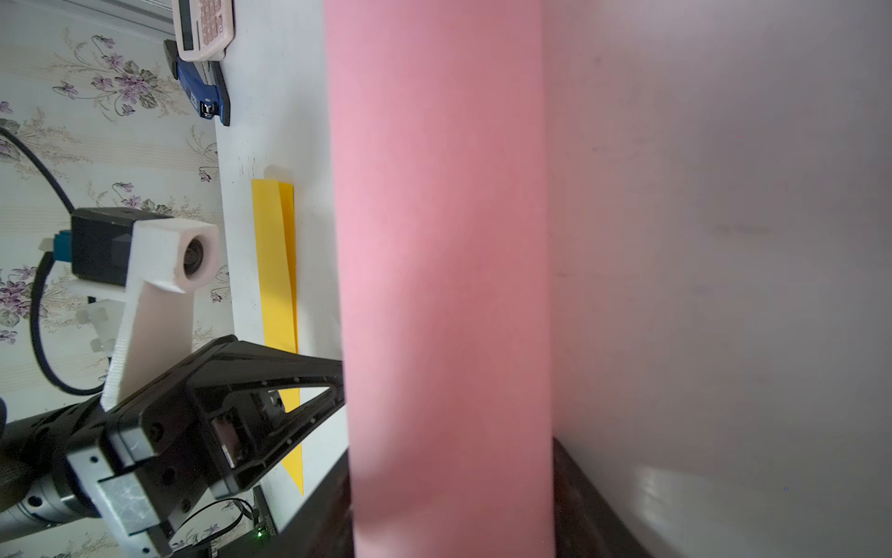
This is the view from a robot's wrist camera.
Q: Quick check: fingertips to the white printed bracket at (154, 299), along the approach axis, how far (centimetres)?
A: 7 centimetres
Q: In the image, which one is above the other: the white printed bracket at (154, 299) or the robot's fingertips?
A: the white printed bracket at (154, 299)
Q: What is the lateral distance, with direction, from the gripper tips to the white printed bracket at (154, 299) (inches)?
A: 6 inches left
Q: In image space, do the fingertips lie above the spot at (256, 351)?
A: no
